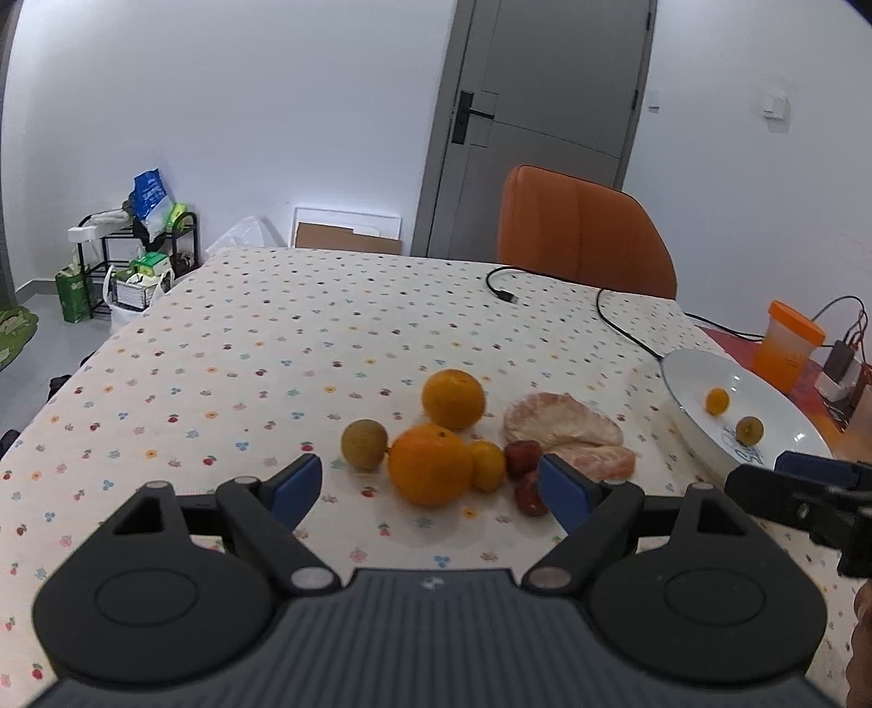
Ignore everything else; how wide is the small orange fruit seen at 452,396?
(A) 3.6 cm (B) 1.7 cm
(A) 3.6 cm
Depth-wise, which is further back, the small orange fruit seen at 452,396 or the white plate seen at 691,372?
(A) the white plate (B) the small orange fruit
(A) the white plate
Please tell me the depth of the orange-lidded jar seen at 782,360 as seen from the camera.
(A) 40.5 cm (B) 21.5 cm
(A) 40.5 cm
